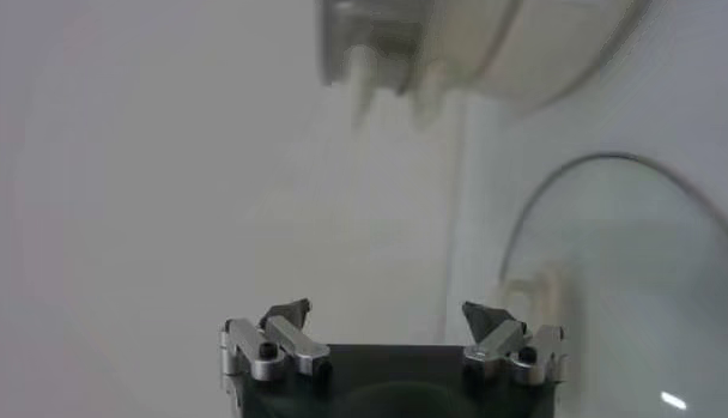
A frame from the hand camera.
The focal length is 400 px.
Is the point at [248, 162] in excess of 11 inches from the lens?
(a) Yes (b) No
a
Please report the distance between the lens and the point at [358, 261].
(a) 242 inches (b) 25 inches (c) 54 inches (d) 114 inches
b
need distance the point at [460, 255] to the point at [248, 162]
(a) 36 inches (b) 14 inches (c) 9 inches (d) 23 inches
b
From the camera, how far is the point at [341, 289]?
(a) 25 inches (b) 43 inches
a
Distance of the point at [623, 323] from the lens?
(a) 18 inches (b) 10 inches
b
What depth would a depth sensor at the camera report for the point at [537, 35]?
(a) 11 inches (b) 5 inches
a
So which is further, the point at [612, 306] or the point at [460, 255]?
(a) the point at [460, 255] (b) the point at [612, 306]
a
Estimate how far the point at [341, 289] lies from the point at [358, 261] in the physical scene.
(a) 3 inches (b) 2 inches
b
